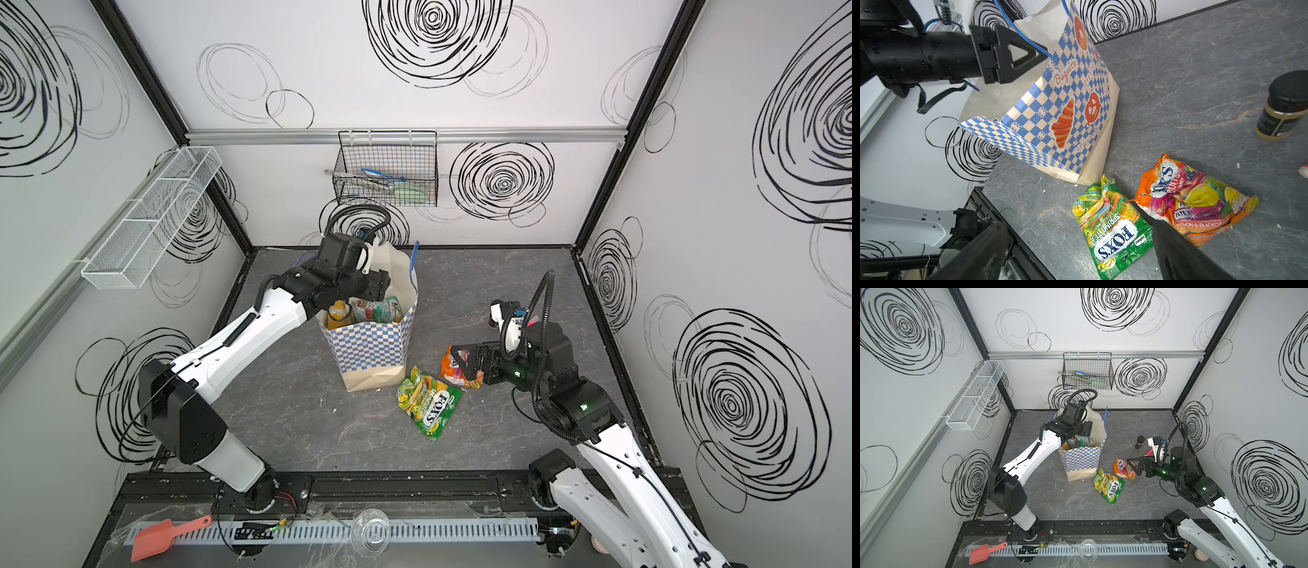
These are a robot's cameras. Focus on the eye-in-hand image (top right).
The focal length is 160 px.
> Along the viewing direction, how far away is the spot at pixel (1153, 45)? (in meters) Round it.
0.46 m
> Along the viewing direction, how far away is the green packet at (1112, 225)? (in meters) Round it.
0.29 m
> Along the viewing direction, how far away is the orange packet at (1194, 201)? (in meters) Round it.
0.22 m
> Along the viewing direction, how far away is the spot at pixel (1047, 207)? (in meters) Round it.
0.44 m
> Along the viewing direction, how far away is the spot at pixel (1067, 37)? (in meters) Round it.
0.21 m
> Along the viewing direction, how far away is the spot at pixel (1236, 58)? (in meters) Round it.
0.32 m
